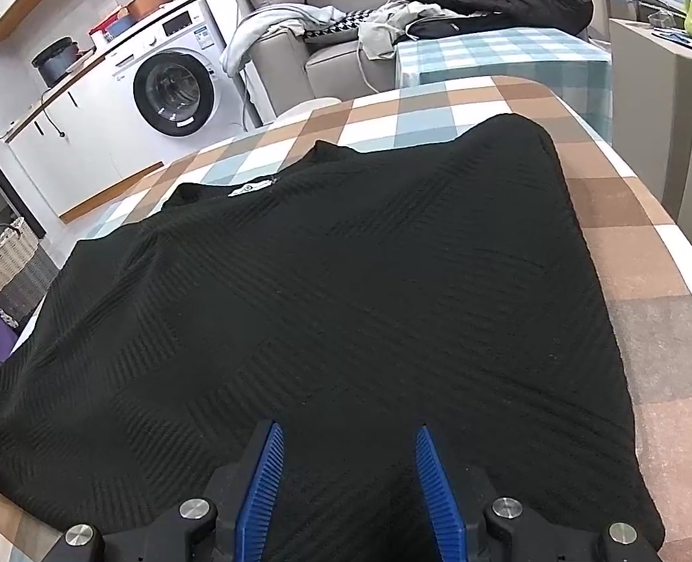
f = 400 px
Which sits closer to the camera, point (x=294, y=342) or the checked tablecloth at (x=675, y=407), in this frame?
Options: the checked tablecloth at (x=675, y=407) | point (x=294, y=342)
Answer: the checked tablecloth at (x=675, y=407)
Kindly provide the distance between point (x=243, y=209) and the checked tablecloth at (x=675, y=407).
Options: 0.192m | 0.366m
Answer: 0.366m
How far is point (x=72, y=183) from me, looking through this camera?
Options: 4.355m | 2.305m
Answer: 2.305m
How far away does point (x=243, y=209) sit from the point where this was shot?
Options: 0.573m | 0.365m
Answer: 0.365m
